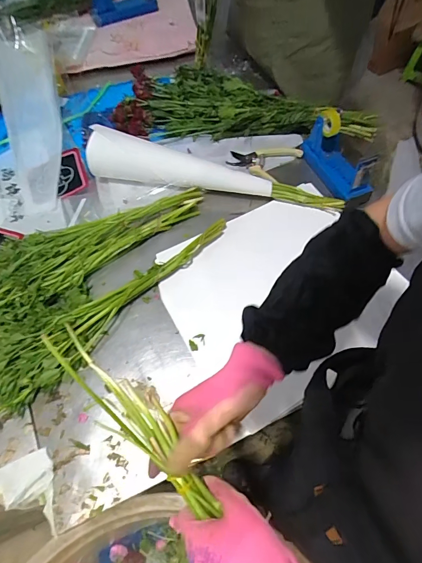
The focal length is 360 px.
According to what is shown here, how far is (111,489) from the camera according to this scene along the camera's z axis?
0.556 m

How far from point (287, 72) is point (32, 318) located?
859mm

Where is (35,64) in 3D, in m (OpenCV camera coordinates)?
(-0.444, -0.550, 0.916)

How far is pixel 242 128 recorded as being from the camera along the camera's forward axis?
2.854ft

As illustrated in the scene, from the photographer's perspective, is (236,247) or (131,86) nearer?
(236,247)

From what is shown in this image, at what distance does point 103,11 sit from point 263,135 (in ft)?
2.713

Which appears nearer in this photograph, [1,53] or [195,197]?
[195,197]

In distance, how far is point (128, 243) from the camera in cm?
73.8

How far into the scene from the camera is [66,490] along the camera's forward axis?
1.827 ft

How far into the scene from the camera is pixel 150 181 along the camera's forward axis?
81.7 centimetres

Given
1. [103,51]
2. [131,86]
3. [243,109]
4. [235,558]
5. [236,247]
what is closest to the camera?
[235,558]

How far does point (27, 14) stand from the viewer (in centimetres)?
121.0

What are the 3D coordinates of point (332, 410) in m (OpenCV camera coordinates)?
(0.155, 0.163, 0.463)

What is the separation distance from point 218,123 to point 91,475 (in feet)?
2.525

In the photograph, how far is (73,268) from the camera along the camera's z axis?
27.82 inches

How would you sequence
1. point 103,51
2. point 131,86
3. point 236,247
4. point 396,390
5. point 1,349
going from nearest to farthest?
point 396,390 → point 1,349 → point 236,247 → point 131,86 → point 103,51

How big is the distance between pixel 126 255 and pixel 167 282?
0.110 metres

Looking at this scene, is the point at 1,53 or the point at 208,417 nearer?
the point at 208,417

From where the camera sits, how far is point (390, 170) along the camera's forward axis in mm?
1905

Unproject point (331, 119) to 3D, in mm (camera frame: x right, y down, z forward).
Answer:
(259, -348, 774)

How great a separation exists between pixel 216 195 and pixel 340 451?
1.860ft

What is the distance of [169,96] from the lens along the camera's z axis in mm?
923

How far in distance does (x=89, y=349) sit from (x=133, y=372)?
0.307 ft
